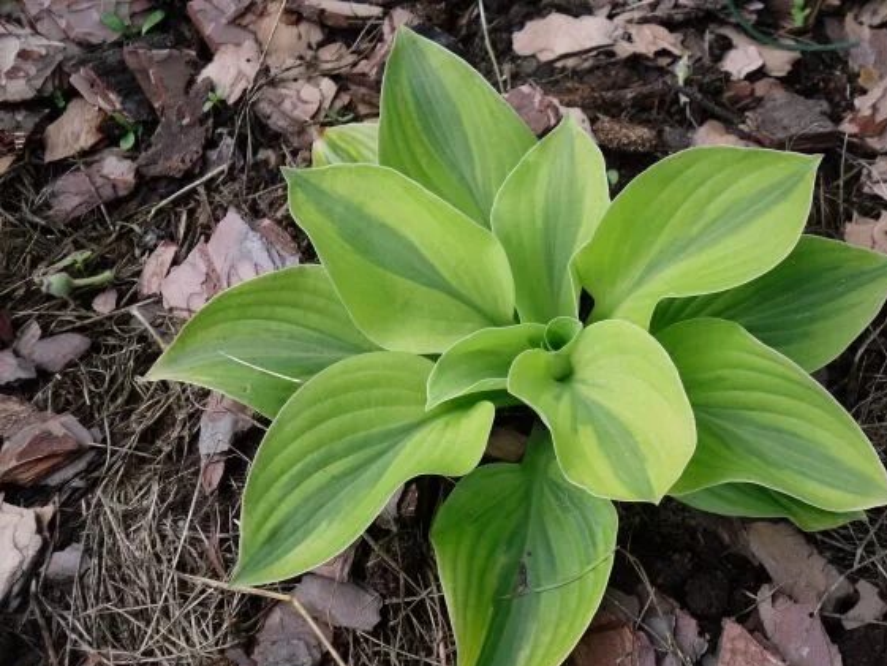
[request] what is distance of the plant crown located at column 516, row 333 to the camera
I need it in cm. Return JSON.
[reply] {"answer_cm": 69.7}
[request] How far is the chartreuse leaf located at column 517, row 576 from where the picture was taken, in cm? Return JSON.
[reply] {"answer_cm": 69.0}
